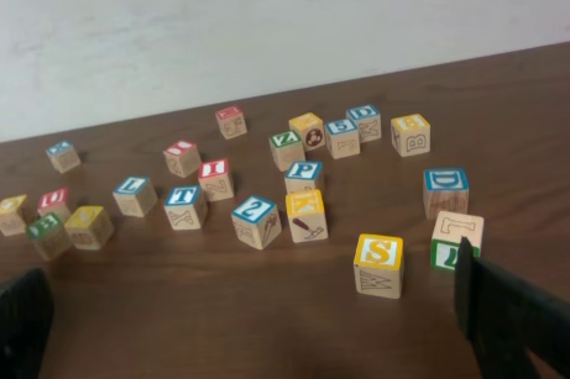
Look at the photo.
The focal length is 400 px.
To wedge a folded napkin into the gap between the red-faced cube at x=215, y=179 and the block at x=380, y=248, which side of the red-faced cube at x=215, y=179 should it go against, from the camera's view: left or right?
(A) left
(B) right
(B) right
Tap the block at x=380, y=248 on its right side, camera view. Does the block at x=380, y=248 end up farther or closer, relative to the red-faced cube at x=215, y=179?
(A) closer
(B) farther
(A) closer
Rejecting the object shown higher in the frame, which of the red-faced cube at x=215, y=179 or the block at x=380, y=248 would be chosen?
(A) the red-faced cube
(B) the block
(B) the block
